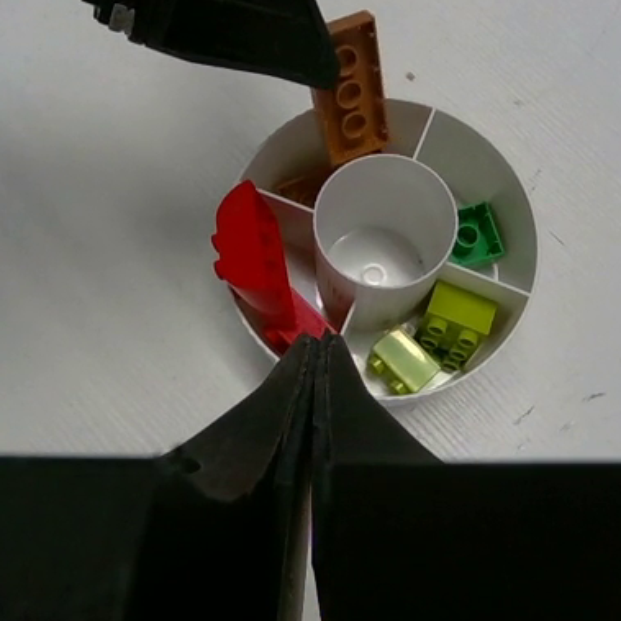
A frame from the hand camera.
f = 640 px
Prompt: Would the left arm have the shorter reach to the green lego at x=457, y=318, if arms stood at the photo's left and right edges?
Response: no

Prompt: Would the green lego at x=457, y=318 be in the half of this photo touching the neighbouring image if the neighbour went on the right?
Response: yes

